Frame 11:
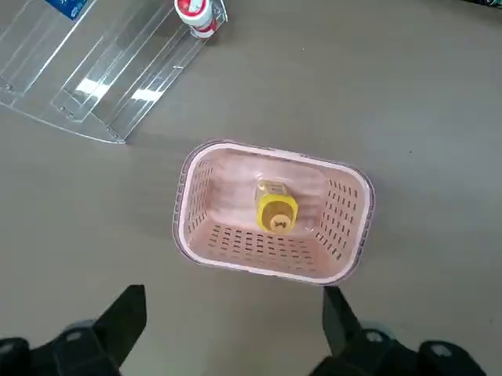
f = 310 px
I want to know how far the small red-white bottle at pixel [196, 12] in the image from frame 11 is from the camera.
Close to 46.6 centimeters.
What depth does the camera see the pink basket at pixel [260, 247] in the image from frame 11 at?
It's about 53.4 centimeters away.
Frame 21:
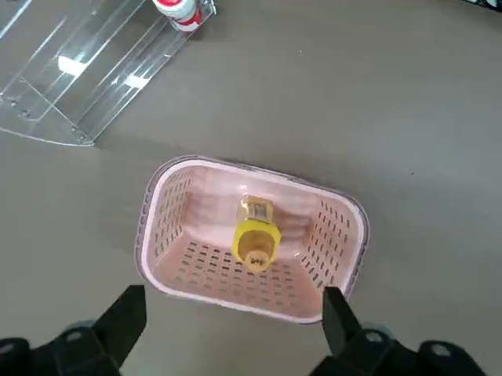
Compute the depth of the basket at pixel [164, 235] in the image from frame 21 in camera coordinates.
About 46.1 centimeters from the camera.
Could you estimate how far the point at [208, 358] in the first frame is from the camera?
Estimated at 70.2 centimeters.
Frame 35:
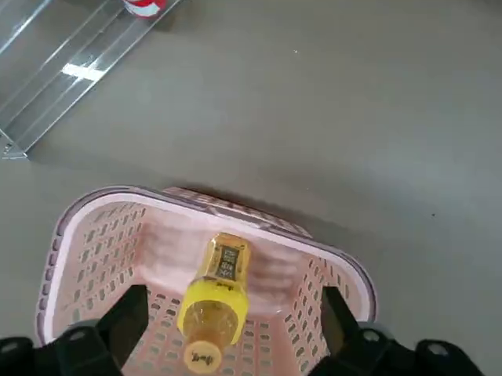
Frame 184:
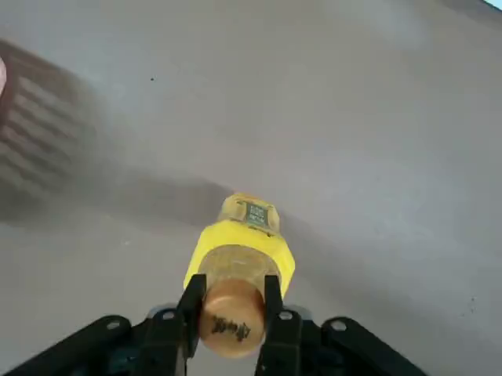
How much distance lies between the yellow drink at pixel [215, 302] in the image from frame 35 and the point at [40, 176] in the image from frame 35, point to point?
~33.4 centimeters
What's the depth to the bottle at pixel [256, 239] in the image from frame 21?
It's 38.5 centimeters away.
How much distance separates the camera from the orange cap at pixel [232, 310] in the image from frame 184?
12.8 centimeters.
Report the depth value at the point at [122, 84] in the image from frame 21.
I'd estimate 52.1 centimeters.
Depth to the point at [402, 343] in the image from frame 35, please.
The camera is 47.5 centimeters from the point at [402, 343] in the image from frame 35.
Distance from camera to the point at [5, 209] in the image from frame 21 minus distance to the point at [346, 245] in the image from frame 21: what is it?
The point at [5, 209] in the image from frame 21 is 12.6 centimeters farther back.
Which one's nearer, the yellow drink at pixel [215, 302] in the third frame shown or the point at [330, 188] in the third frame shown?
The yellow drink at pixel [215, 302] in the third frame shown is the nearer one.
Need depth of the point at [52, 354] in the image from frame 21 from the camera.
Roughly 9.1 centimeters.
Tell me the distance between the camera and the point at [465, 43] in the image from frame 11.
Looks like 59.4 centimeters.
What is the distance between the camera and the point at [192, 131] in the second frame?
Around 54.3 centimeters.
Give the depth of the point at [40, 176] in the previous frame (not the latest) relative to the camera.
Close to 42.8 centimeters.
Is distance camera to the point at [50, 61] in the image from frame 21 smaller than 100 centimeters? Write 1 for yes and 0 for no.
1
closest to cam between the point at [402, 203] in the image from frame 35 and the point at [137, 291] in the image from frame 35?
Looks like the point at [137, 291] in the image from frame 35.
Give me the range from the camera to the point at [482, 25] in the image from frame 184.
Maybe 42.7 centimeters.
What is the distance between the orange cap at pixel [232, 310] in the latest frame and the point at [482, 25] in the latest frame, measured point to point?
Roughly 53.1 centimeters in a straight line.
